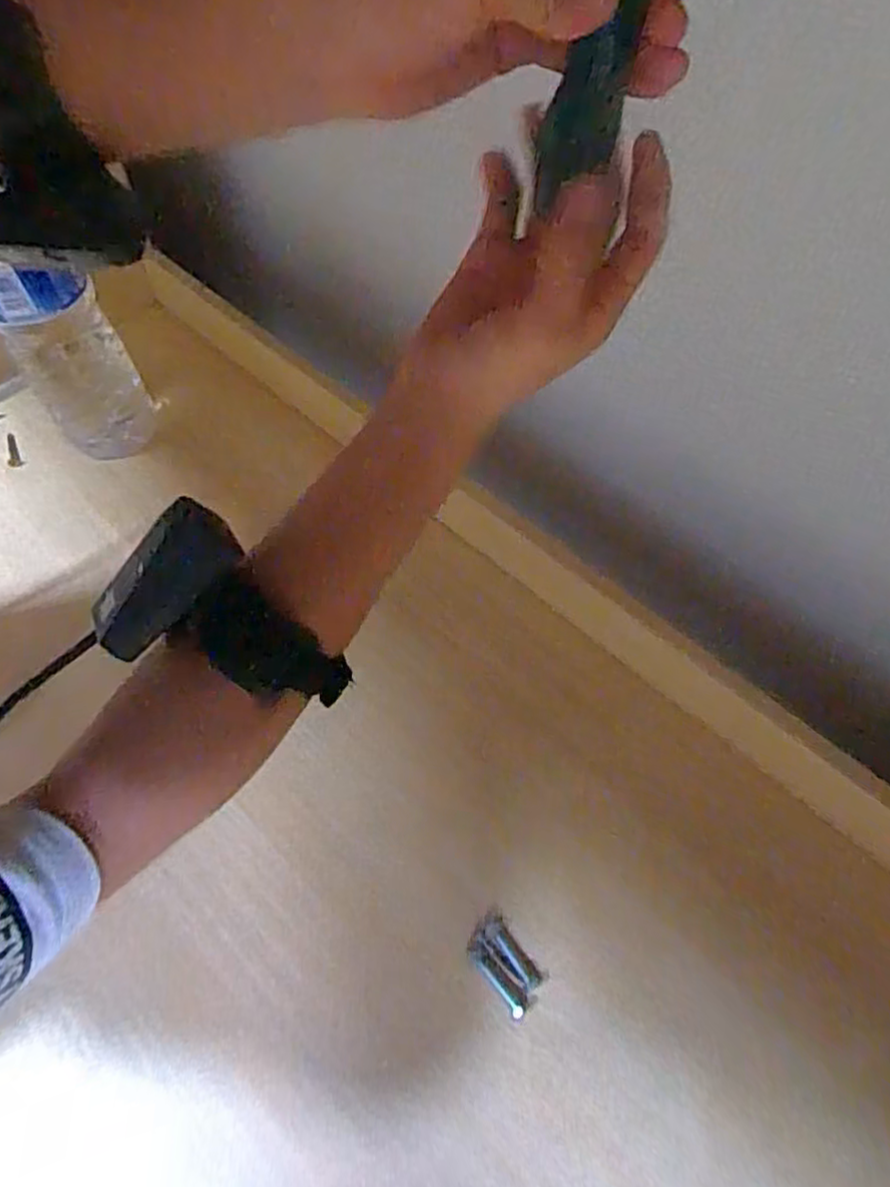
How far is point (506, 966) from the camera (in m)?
0.439
